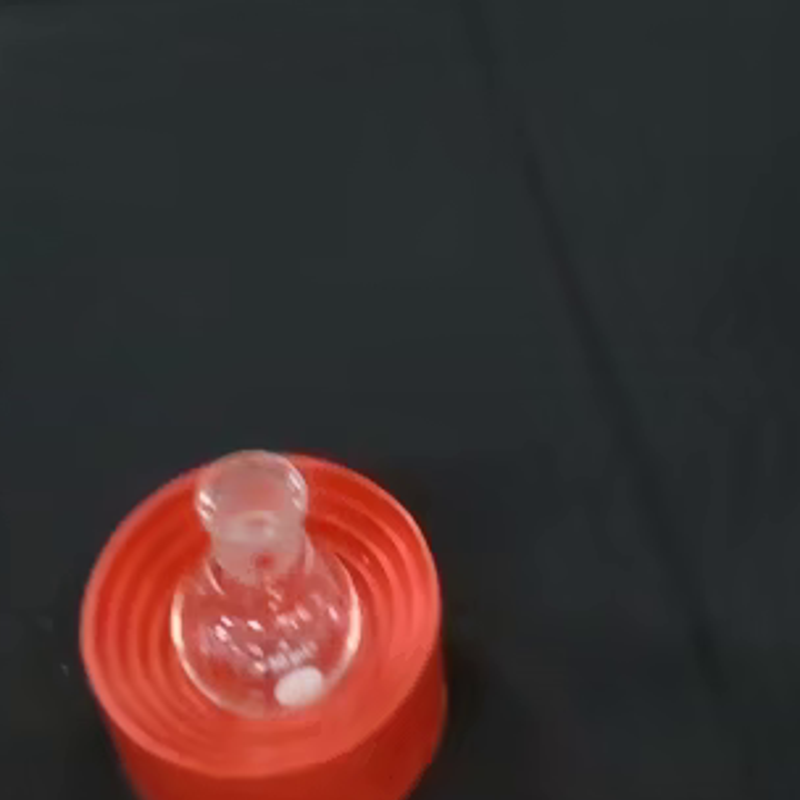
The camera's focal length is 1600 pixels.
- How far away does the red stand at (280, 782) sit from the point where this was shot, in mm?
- 392 mm
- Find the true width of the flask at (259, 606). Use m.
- 0.044 m
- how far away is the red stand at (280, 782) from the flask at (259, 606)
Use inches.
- 1.7 in
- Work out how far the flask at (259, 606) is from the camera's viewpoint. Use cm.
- 40.6 cm
